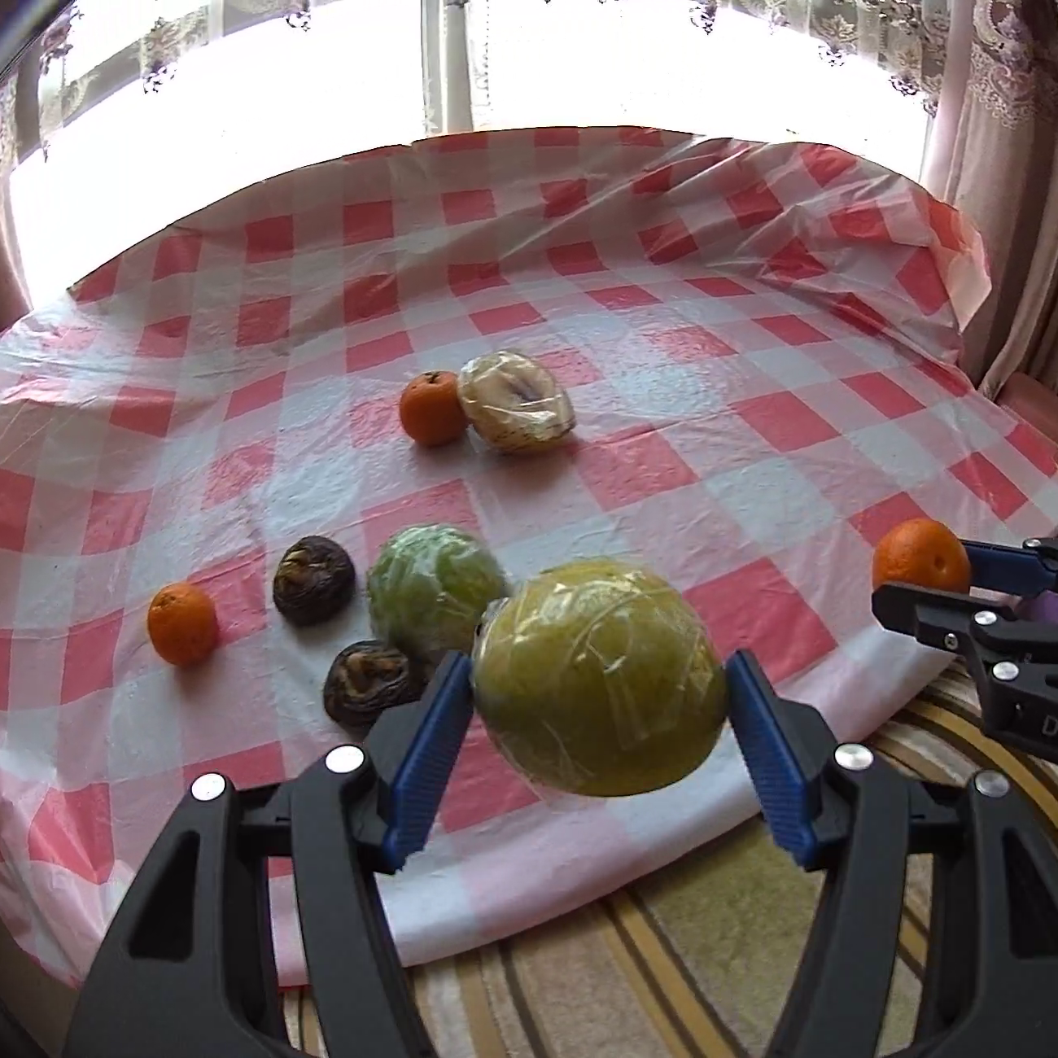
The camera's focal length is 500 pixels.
Query: To pick up the green fruit located at (596, 674), how wide is it across?
A: 5 centimeters
B: 3 centimeters
Result: A: 5 centimeters
Query: Between the green fruit located at (596, 674) and the orange located at (181, 615), which is further from where the shot was taken?
A: the green fruit
B: the orange
Result: B: the orange
Query: how far away is the tangerine located at (434, 417) from the camera in this shot
A: 26 centimeters
B: 4 centimeters
C: 14 centimeters
D: 8 centimeters
Result: A: 26 centimeters
